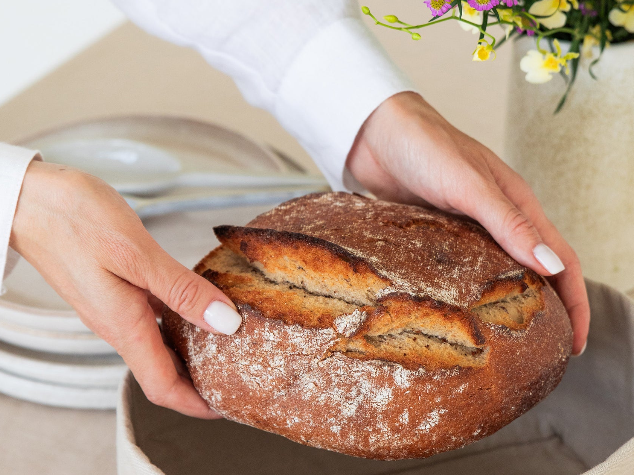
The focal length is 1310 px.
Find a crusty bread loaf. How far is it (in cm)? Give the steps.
Location: (375, 328)
Edge pixels: (166, 311), (570, 344)
Size in pixels = √((570 − 166)² + (344 − 311)²) = 405 px
True size ≈ 22.5 cm
Distance from the camera = focal length × true size / size in pixels = 1310 × 22.5 / 405 = 72.8 cm
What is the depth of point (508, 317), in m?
0.74
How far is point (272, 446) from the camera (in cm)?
85.7
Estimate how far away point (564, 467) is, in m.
0.85
